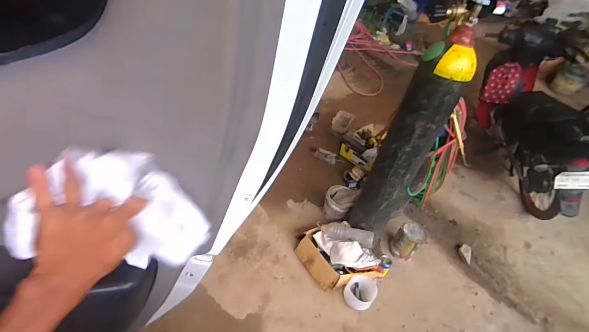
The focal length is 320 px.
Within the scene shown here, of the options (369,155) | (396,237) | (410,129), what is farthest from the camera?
(369,155)

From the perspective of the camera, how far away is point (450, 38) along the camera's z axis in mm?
1241

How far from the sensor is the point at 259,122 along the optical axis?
0.33 m

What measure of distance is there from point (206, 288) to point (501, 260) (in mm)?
1816

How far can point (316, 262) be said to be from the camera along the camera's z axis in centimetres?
182.3

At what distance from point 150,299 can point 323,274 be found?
4.649ft

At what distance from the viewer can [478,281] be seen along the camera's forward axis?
194.3 centimetres

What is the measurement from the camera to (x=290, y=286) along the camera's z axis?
69.81 inches

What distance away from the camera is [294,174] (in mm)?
2541

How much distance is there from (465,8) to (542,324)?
155.3 centimetres

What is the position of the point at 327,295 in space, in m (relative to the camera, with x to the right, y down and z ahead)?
(0.182, 0.714, 1.762)

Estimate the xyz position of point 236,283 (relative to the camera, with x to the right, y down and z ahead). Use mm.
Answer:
(-322, 647, 1747)

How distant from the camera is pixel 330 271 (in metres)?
1.75

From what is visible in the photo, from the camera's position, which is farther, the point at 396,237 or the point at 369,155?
the point at 369,155

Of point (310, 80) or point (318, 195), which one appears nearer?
point (310, 80)

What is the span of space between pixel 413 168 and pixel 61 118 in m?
1.52

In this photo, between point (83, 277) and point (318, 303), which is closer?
point (83, 277)

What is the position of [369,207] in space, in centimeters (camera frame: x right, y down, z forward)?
(43.2, 24.1, 185.0)

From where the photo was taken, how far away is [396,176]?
160.8cm

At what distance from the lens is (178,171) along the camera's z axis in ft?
1.05

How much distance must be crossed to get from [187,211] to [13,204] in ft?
0.52

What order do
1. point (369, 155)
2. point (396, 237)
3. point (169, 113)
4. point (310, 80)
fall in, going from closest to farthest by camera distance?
point (169, 113)
point (310, 80)
point (396, 237)
point (369, 155)

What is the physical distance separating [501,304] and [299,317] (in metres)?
1.12
